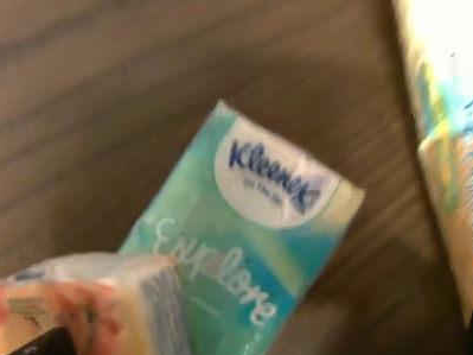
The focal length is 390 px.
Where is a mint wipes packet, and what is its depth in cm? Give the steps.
Pixel: (248, 214)
Endpoints: (151, 202), (296, 301)
Span in the image = √((296 − 151)² + (301 − 202)²) = 176 px
Actual span ≈ 5.2 cm
Depth = focal length × actual span / span in the image = 390 × 5.2 / 176 = 11.5 cm
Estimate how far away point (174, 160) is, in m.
0.14
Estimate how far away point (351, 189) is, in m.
0.11
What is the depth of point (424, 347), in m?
0.14
